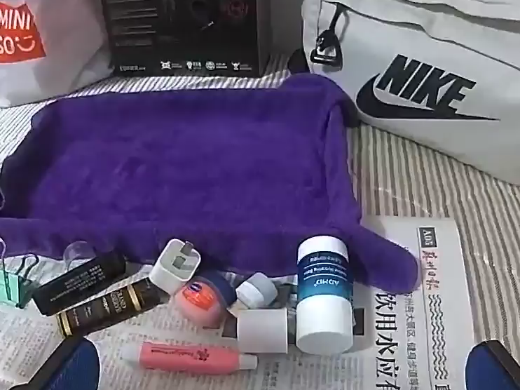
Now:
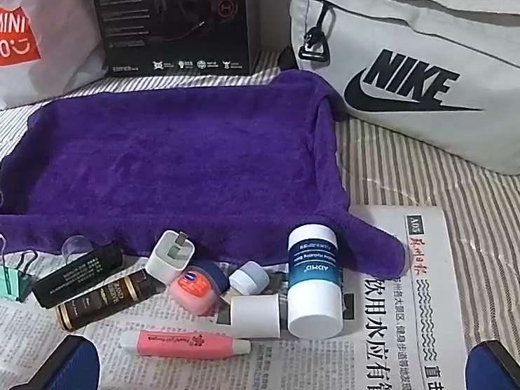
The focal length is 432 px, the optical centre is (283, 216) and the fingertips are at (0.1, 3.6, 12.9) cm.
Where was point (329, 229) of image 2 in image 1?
[340, 241]
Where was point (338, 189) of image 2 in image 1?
[350, 199]
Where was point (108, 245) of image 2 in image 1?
[111, 252]
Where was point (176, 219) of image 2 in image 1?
[183, 227]
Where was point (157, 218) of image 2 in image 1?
[162, 225]
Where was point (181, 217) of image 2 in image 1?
[188, 225]
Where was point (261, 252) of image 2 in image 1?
[269, 263]
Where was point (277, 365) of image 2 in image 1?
[284, 382]
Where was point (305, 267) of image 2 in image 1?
[315, 281]
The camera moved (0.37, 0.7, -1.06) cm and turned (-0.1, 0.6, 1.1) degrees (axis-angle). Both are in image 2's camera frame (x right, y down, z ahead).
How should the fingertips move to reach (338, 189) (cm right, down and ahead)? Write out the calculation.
In image 1: (350, 199)
Lens distortion: small
Without the rotation = (350, 199) rotated by (0.1, -0.6, -1.1) degrees = (345, 197)
Shift in y = 197 - 189 = 8 px, too small to triangulate
Estimated depth: about 33.4 cm
Right of the camera = (x - centre x) * depth / focal length = (338 - 283) * 33.4 / 432 = 4.3 cm
Down from the camera = (y - centre y) * depth / focal length = (189 - 216) * 33.4 / 432 = -2.1 cm
Offset = (right, down, depth) - fingertips = (4.3, -2.1, 33.4) - (0.1, 3.6, 12.9) = (4.2, -5.7, 20.5) cm
Is that point where the fingertips would close? no
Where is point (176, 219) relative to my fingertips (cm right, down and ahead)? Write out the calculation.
In image 1: (183, 227)
Lens distortion: small
Without the rotation = (183, 227) rotated by (0.1, -0.6, -1.1) degrees = (178, 228)
Shift in y = 228 - 219 = 9 px, too small to triangulate
Estimated depth: about 31.3 cm
Right of the camera = (x - centre x) * depth / focal length = (176 - 283) * 31.3 / 432 = -7.8 cm
Down from the camera = (y - centre y) * depth / focal length = (219 - 216) * 31.3 / 432 = 0.2 cm
Offset = (right, down, depth) - fingertips = (-7.8, 0.2, 31.3) - (0.1, 3.6, 12.9) = (-7.9, -3.4, 18.4) cm
Is that point where the fingertips would close? no
